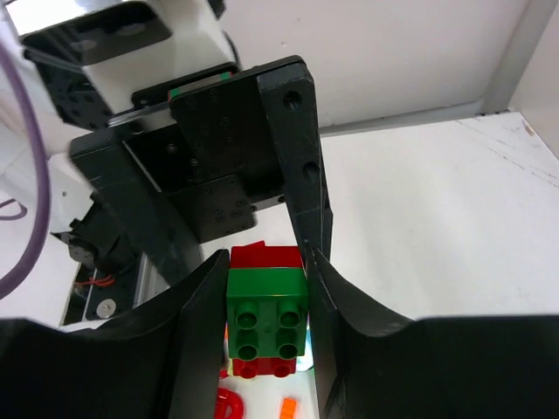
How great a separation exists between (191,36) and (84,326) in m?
0.524

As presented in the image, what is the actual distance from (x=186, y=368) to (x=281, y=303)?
2.29 inches

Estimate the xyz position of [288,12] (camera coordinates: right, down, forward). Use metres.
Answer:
(0.013, -0.342, 0.587)

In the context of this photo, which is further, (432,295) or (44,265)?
(44,265)

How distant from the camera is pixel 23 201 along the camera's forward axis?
41.6cm

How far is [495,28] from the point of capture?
0.658m

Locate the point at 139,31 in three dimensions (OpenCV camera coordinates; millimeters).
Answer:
(-53, -67, 127)

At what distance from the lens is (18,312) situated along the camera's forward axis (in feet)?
1.794

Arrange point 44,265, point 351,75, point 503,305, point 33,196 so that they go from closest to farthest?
point 33,196, point 503,305, point 44,265, point 351,75

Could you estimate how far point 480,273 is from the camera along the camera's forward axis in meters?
0.501

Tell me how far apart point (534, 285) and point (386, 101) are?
1.546 feet

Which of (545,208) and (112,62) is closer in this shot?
(112,62)

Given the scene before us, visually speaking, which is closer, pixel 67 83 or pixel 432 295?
pixel 67 83

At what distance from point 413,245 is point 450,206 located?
104 millimetres

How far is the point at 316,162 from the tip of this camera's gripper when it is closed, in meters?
0.047

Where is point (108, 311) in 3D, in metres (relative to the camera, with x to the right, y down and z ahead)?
(-0.264, 0.152, 0.524)

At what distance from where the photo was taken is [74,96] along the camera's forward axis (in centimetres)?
23.1

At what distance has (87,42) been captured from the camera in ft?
0.406

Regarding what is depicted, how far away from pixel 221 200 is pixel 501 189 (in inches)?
22.37

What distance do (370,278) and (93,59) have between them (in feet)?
1.524

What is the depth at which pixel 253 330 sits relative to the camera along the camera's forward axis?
0.438 feet

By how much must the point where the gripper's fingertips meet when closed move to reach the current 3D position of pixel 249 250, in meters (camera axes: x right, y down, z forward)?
(-0.009, -0.002, 0.007)

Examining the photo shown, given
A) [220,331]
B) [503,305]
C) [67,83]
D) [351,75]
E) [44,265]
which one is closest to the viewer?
[220,331]

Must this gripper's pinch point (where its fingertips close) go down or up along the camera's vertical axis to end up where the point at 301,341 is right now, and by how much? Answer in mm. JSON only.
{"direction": "down", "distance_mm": 32}

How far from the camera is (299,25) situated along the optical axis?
0.609 meters

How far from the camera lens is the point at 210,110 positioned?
0.150 metres

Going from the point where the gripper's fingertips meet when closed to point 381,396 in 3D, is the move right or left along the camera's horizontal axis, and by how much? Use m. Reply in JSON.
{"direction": "right", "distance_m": 0.020}
